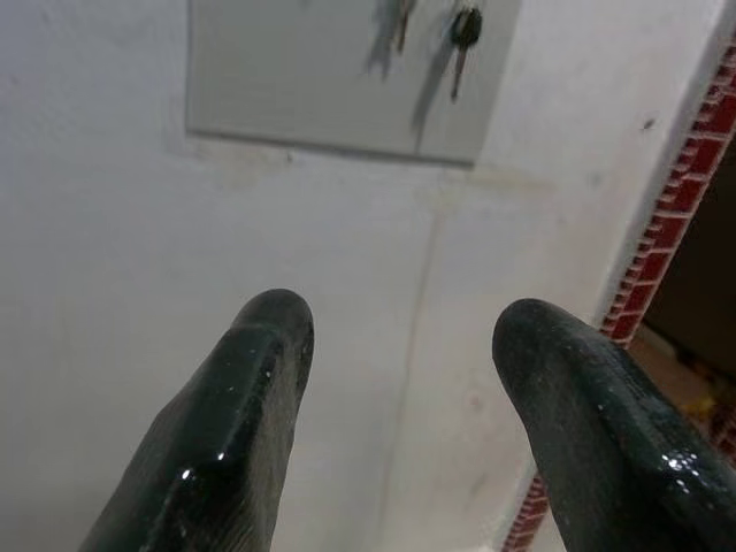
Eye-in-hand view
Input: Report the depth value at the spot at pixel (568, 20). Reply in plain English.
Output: The z-distance from the camera to the spot at pixel (568, 20) is 48.0 cm.
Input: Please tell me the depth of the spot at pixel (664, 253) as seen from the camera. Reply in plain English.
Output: The spot at pixel (664, 253) has a depth from the camera of 64.8 cm.
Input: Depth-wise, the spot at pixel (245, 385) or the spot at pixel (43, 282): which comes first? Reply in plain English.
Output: Comparing the spot at pixel (245, 385) with the spot at pixel (43, 282), the nearer to the camera is the spot at pixel (245, 385).
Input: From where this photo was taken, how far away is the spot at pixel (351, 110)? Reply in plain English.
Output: From the lens, the spot at pixel (351, 110) is about 45.0 cm away.
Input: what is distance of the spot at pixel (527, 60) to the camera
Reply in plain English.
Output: The depth at the spot at pixel (527, 60) is 48.4 cm.
